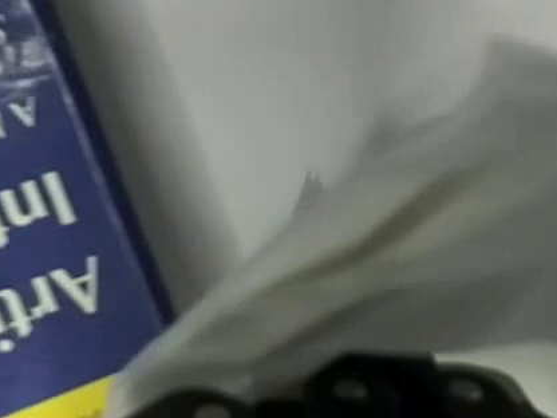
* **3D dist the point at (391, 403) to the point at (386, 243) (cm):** 3.4
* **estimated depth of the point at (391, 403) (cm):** 12.6
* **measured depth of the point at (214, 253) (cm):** 32.5
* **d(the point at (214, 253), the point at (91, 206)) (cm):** 6.7
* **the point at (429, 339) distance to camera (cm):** 15.2
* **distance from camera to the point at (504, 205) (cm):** 15.3
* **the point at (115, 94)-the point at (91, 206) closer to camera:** point at (91, 206)
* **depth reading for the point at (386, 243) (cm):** 15.4
